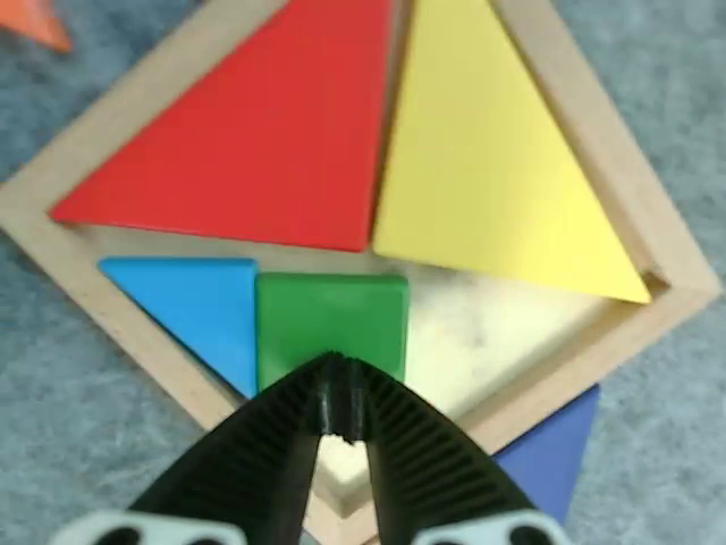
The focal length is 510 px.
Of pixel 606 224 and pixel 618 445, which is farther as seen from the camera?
pixel 618 445

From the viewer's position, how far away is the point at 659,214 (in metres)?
0.117

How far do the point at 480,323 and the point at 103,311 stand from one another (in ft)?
0.289

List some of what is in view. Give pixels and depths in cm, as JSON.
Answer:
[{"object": "dark blue triangle", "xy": [556, 447], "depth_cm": 13.1}]

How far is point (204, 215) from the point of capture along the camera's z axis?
10.9 cm

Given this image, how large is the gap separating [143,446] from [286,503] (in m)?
0.064

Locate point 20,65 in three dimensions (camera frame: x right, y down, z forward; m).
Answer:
(-0.076, -0.044, 0.109)

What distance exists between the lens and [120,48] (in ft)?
0.358

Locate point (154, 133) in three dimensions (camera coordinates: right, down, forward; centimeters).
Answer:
(-4.5, -2.9, 10.5)

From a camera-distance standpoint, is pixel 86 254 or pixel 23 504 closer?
pixel 86 254

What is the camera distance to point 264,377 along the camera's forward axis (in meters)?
0.120

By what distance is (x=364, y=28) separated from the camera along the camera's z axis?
10.3 cm

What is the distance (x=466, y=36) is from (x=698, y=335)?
9.8 centimetres

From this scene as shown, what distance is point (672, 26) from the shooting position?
116 mm

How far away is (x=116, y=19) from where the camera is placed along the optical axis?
0.108 meters

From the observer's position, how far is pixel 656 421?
0.141 m

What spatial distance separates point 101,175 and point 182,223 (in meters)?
0.018
